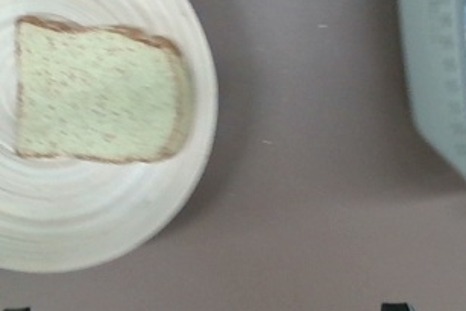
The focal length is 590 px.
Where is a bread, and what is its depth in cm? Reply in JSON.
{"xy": [102, 91], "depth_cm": 47.4}
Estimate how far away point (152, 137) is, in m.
0.47
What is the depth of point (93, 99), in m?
0.48
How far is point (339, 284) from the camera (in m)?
0.53
